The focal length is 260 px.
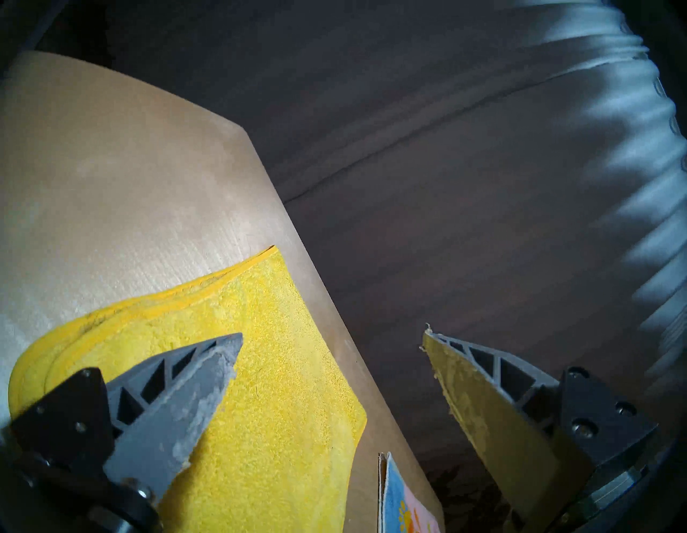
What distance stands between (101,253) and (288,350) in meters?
0.213

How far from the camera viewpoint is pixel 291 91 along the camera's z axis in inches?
37.98

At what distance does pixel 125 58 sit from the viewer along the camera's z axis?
3.143 feet

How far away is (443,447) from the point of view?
122.7 centimetres

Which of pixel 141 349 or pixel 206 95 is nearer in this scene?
pixel 141 349

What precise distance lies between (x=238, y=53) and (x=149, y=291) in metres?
1.217

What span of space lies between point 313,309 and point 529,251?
99.8 cm

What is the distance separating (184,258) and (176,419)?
19.9cm

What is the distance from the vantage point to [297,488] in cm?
21.1

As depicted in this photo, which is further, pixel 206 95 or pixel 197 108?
pixel 206 95

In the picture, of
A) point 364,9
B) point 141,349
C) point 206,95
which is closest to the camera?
point 141,349

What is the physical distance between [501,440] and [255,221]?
1.283ft

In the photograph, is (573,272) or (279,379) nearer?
(279,379)

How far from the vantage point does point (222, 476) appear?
15.0cm

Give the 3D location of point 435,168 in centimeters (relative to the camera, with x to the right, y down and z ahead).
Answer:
(35.7, -38.0, 98.9)

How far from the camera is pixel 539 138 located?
3.014ft

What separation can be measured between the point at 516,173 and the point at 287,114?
0.935 m

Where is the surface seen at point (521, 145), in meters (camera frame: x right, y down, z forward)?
(0.704, -0.475, 0.933)

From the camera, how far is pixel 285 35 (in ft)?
2.998

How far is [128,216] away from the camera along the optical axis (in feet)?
0.605

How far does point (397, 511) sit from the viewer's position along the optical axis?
371mm

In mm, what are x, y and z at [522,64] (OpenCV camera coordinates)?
(718, -803, 851)

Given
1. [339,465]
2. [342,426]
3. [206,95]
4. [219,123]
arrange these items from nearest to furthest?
1. [339,465]
2. [342,426]
3. [219,123]
4. [206,95]
